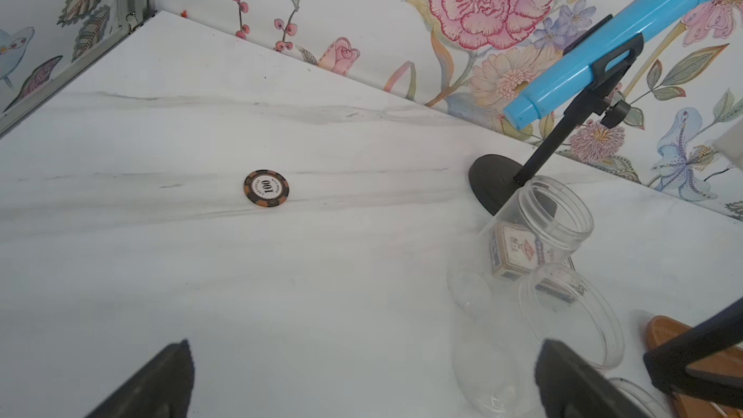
If the hand keeps moving straight where it points, how far until the fingertips are level with the black stand near x=497, y=175?
(a) 6.6 in
(b) 24.9 in
(c) 12.8 in

c

Estimate how far the poker chip sits to the left or right of the gripper tips.
(a) 3.6 in to the right
(b) 3.6 in to the left

b

Where does the black stand near x=497, y=175 sit, left or right, with respect to the gripper?
(a) right
(b) left

a

What's the distance to the poker chip from the camera position?
(a) 57.1 in
(b) 12.9 in
(c) 27.1 in

b

